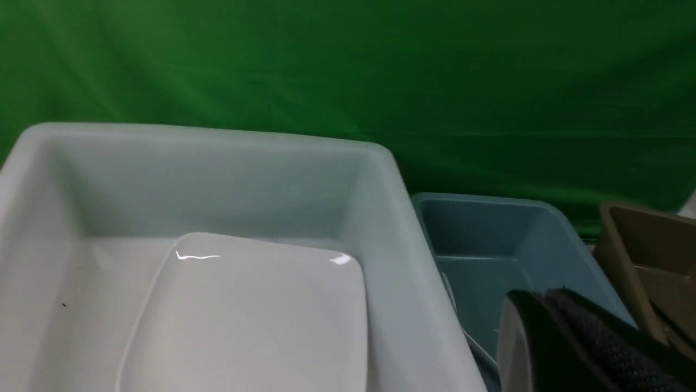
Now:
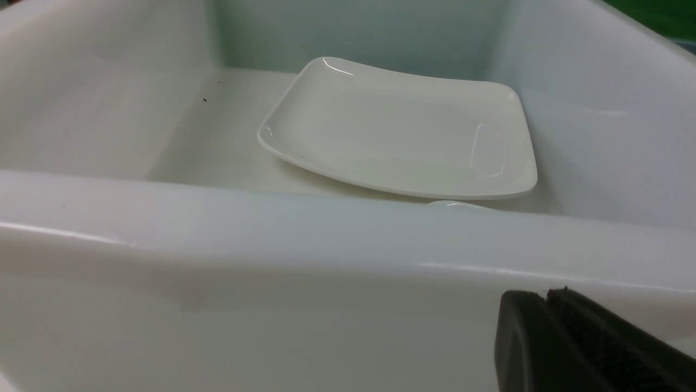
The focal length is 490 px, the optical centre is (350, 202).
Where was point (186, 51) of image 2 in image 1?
[42, 278]
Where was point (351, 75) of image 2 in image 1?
[216, 246]
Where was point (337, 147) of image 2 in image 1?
[203, 364]
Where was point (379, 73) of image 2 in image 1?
[244, 241]
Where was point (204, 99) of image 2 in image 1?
[66, 304]
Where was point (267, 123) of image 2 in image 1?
[133, 348]
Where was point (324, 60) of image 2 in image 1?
[188, 232]
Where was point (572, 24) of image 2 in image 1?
[401, 254]
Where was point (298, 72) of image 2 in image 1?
[163, 238]
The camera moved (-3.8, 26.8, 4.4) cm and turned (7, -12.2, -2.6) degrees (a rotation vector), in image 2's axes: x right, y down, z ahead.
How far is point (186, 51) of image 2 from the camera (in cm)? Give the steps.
Match in image 1: (42, 278)
Lens distortion: small
Corrected for the turn = (42, 278) rotated by (-7, 12.2, 2.6) degrees = (163, 319)
Shift in y = 319 - 51 = 268 px
Pixels from centre = 319 - 202 = 117 px
Depth = (focal length × move down - pixels from centre × move ahead) / shift = (490 × 26.8 - 117 × 4.4) / 268 = (13132 - 514.8) / 268 = 12617.2 / 268 = 47.1 cm
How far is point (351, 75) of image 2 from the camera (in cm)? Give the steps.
Match in image 1: (216, 246)
Lens distortion: small
Corrected for the turn = (216, 246) rotated by (-7, 12.2, 2.6) degrees = (319, 301)
Shift in y = 301 - 75 = 226 px
Pixels from centre = 301 - 202 = 99 px
Depth = (focal length × move down - pixels from centre × move ahead) / shift = (490 × 26.8 - 99 × 4.4) / 226 = (13132 - 435.6) / 226 = 12696.4 / 226 = 56.2 cm
